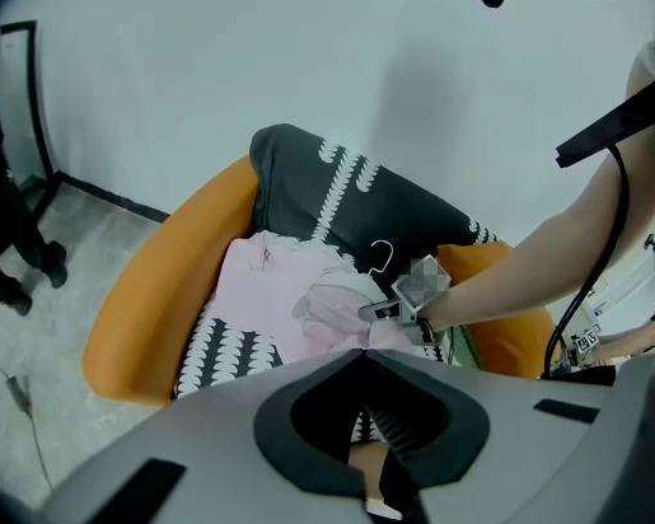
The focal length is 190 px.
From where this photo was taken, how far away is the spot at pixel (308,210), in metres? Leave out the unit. 0.584
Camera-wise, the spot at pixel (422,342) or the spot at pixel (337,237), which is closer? spot at pixel (422,342)
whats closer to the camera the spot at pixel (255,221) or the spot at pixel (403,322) spot at pixel (403,322)
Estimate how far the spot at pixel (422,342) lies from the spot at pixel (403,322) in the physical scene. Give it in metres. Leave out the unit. 0.060
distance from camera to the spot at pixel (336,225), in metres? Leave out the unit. 0.598
